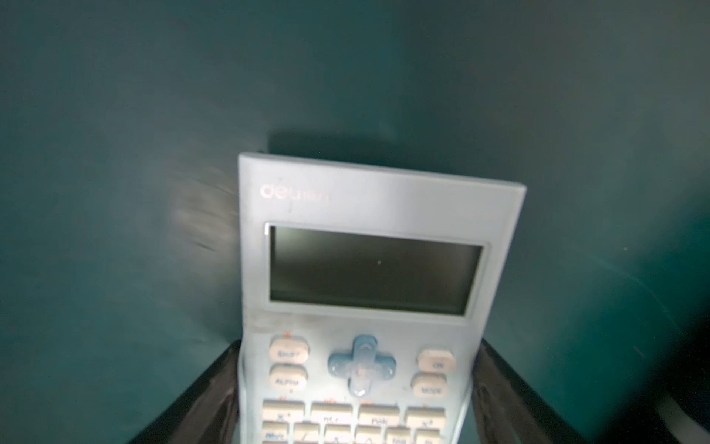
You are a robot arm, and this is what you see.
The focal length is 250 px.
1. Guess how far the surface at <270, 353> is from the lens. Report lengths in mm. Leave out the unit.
76
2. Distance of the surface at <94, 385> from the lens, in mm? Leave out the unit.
96
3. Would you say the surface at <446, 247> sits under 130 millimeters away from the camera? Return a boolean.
true
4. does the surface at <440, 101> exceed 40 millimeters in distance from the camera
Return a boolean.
true
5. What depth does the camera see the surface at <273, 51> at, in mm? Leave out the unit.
67
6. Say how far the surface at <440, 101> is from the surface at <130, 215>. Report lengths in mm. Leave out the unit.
99
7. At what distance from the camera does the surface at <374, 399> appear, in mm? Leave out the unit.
82
